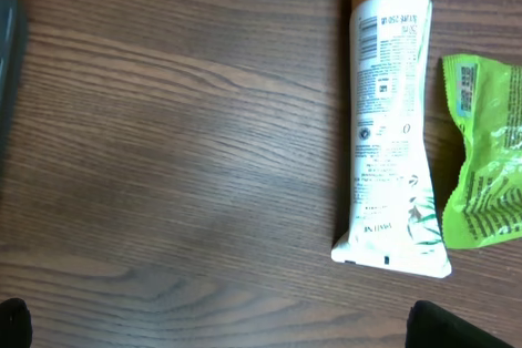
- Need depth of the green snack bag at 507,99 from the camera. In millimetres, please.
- 247 mm.
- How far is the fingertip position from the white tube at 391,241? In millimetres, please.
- 186 mm.
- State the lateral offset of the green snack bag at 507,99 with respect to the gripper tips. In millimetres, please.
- 203 mm to the right.
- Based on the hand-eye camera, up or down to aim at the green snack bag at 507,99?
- Up.
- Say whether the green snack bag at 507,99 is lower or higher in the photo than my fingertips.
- Higher.
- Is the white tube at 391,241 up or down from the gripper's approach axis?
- Down.
